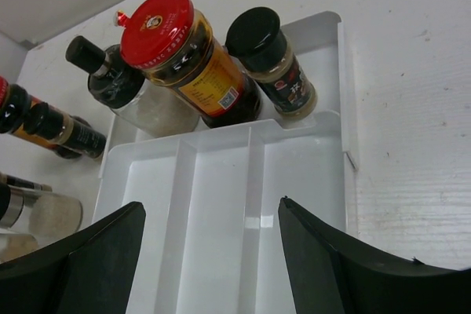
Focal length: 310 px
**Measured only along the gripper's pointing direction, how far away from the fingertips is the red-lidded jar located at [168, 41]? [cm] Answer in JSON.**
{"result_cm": 11.9}

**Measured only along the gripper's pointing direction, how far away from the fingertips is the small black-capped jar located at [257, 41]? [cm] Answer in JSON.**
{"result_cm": 11.7}

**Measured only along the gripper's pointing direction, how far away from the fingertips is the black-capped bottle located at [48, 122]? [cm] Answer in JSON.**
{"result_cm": 18.2}

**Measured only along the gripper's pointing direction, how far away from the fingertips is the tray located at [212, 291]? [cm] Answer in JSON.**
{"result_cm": 1.1}

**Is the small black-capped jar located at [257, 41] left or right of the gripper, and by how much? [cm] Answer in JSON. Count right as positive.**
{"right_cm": 3.0}

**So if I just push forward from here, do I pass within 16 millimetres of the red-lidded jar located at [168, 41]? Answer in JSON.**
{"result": false}

